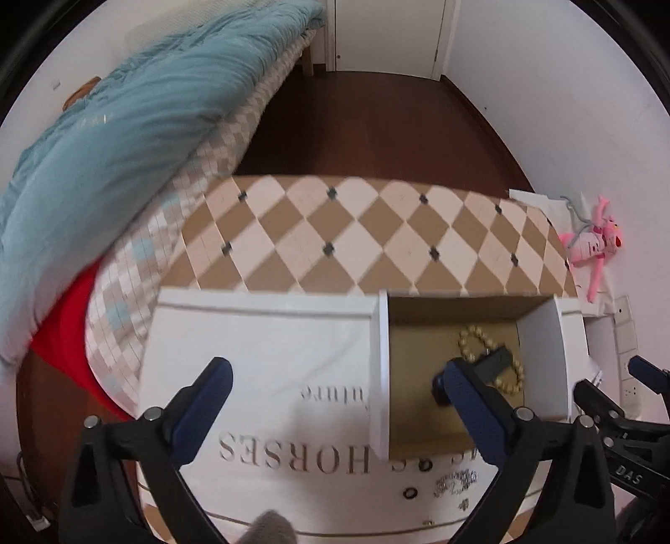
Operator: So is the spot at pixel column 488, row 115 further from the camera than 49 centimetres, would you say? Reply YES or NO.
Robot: YES.
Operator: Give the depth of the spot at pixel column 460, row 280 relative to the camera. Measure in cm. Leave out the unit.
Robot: 26
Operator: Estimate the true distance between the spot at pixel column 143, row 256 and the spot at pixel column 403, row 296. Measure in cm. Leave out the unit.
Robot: 31
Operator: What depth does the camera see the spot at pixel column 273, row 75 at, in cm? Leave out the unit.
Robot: 59
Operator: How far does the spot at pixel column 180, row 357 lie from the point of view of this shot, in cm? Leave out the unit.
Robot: 23
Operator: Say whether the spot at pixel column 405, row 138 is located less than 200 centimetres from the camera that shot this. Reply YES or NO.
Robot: YES.
